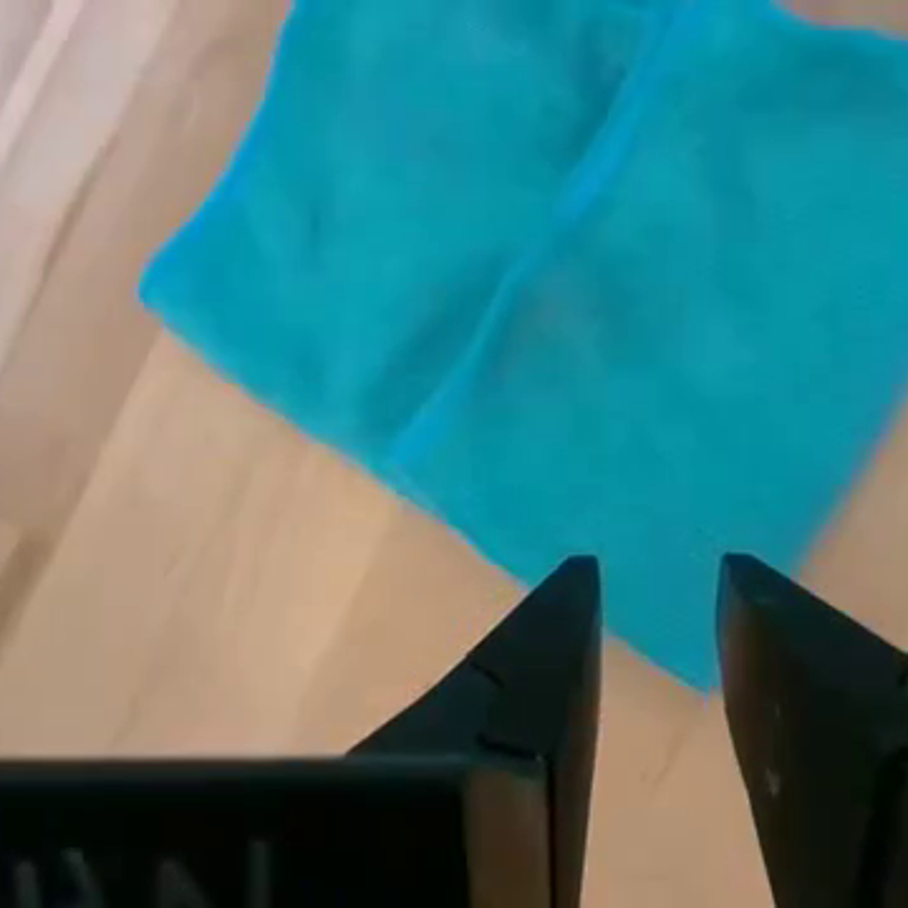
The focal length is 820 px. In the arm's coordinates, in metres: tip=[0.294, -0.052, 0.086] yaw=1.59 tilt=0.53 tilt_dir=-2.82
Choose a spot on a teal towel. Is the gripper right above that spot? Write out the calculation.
Teal towel: at (571, 256)
Spot straight below the gripper: (686, 598)
Offset right in the image ~ -0.027 m
Offset up in the image ~ 0.090 m
Image right, in the arm's axes = (cos(yaw), sin(yaw)) = (cos(1.59), sin(1.59)) = (-0.019, 1.000)
Image up, in the arm's axes = (-sin(yaw), cos(yaw)) = (-1.000, -0.019)
Move = offset right * image right + offset up * image up = -0.027 * (-0.019, 1.000) + 0.090 * (-1.000, -0.019) = (-0.089, -0.029) m
Goal = tip + move = (0.294, -0.052) + (-0.089, -0.029) = (0.205, -0.081) m
Distance to move = sqrt((-0.089)**2 + (-0.029)**2) = 0.094 m
Lined up (within 0.02 m)? 0.094 >= 0.02, so no
